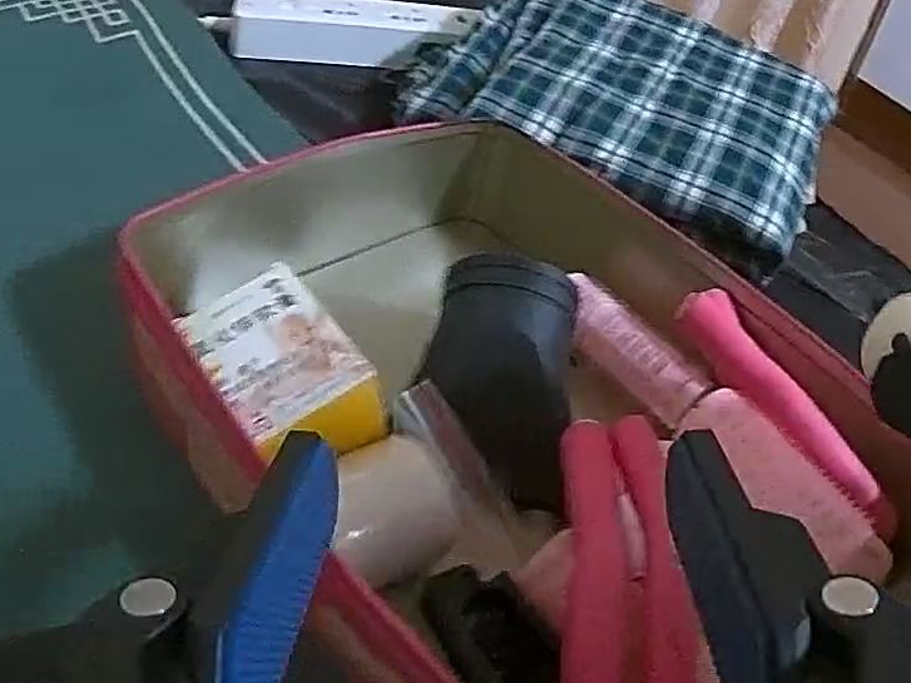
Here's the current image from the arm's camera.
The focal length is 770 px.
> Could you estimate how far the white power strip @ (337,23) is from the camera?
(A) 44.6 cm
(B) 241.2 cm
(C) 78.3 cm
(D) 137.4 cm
(A) 44.6 cm
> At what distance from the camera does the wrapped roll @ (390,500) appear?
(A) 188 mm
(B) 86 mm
(A) 188 mm
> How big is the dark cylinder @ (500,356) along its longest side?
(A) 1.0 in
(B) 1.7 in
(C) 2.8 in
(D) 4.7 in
(C) 2.8 in
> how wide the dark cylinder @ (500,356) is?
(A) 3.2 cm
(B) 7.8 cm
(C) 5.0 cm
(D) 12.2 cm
(C) 5.0 cm
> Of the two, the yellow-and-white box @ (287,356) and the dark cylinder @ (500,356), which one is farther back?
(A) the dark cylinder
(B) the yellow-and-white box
(A) the dark cylinder
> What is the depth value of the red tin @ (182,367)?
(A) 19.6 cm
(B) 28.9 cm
(A) 19.6 cm
